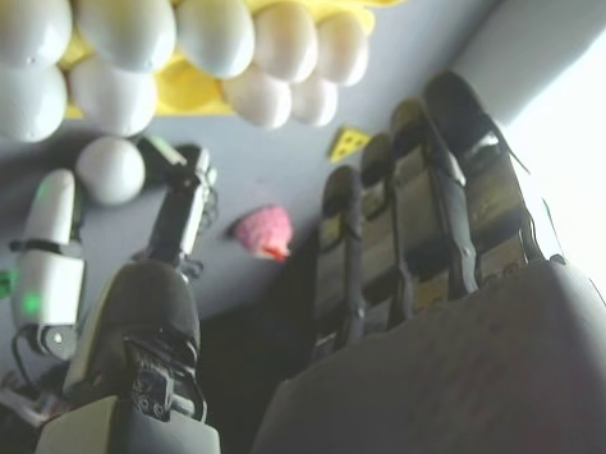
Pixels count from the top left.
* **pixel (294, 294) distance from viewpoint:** 32.2 inches
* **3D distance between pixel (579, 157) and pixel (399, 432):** 15.9 inches
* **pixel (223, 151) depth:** 14.9 inches
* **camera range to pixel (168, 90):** 10.4 inches
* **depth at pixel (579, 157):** 14.5 inches
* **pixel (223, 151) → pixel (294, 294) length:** 19.2 inches
